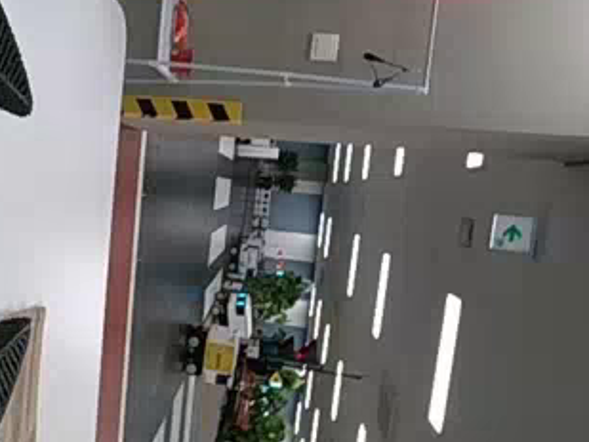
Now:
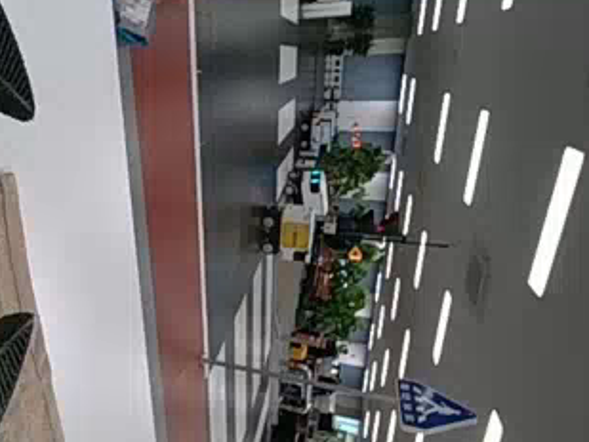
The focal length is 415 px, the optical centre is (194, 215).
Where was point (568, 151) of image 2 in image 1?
[450, 297]
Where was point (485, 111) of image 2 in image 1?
[387, 254]
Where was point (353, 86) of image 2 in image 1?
[278, 218]
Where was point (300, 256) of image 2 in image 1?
[222, 379]
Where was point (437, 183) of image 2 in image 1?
[350, 315]
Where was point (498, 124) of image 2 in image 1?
[398, 268]
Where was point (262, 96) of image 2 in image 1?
[197, 220]
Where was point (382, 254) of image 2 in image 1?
[301, 382]
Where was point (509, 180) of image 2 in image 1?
[409, 318]
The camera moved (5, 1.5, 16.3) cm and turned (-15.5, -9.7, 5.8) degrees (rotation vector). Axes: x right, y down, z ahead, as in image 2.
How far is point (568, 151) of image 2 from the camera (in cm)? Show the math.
Same point in image 1: (450, 297)
Lens distortion: small
Corrected for the turn = (450, 297) rotated by (15.5, 9.7, -5.8) degrees = (559, 153)
Shift in x = 559 − 568 = -9 px, too small to triangulate
Estimated depth ≈ 318.5 cm
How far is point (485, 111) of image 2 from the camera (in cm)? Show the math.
Same point in image 1: (387, 254)
Lens distortion: small
Corrected for the turn = (387, 254) rotated by (15.5, 9.7, -5.8) degrees = (483, 113)
Shift in x = 483 − 485 = -2 px, too small to triangulate
Estimated depth ≈ 531.6 cm
